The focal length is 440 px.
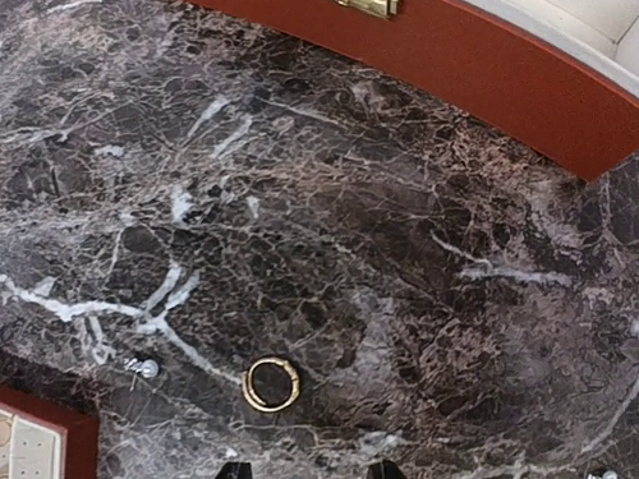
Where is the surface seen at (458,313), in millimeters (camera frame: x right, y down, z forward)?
(51, 27, 155)

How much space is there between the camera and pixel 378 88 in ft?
0.578

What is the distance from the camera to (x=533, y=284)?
155mm

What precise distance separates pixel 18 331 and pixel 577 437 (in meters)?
0.245

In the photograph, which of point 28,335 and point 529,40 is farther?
point 28,335

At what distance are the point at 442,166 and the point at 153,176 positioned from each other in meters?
0.119

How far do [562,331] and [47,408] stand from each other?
0.693 ft

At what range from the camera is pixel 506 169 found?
0.542 feet

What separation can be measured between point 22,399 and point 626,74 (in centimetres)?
25.4

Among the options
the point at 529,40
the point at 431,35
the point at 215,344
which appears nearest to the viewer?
the point at 529,40

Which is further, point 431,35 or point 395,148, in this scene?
point 395,148

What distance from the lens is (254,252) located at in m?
0.165

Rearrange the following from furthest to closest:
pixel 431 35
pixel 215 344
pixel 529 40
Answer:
pixel 215 344 > pixel 431 35 > pixel 529 40

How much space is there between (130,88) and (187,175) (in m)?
0.058

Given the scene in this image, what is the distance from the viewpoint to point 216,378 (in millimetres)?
156

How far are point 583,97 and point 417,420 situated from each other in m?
0.126

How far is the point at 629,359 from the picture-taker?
14.5cm

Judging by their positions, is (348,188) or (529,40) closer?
(529,40)

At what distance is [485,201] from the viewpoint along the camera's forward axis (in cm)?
16.3

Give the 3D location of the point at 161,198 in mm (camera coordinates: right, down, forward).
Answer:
(-65, -17, 173)

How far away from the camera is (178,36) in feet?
0.626

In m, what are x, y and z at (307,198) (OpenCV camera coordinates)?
(-0.005, -0.016, 0.168)

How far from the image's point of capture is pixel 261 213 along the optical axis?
16.8cm
